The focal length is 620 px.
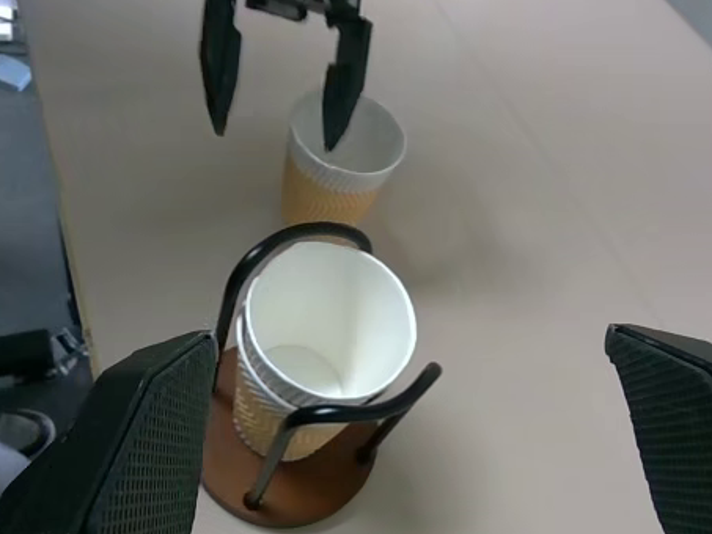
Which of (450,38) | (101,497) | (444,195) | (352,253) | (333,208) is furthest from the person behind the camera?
(450,38)

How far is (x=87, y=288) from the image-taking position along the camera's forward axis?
13.71 inches

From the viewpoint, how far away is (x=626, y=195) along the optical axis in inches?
21.05

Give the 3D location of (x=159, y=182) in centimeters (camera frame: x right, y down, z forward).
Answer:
(-12.5, -5.4, 40.3)

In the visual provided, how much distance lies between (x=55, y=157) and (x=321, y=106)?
0.582 ft

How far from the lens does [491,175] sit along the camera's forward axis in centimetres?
49.8

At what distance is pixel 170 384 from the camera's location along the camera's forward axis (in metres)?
0.083

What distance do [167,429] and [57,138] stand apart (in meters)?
0.378

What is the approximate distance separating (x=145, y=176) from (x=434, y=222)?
199 millimetres

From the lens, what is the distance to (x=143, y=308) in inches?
13.74

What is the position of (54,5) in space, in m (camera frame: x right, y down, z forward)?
(-0.230, -0.200, 0.475)

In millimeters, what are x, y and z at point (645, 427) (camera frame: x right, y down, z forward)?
(43, 24, 94)

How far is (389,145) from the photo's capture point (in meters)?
0.374

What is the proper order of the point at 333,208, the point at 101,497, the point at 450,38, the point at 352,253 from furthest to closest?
the point at 450,38 > the point at 333,208 > the point at 352,253 > the point at 101,497

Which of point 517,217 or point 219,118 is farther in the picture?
point 517,217

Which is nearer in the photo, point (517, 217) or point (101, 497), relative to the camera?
point (101, 497)

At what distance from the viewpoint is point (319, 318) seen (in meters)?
0.310

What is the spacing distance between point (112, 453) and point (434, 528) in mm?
285

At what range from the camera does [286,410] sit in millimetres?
254

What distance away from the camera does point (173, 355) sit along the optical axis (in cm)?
8.8

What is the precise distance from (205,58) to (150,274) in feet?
0.417

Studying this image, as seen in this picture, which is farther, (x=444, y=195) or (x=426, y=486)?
(x=444, y=195)

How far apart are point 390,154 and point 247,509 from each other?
20.9 cm
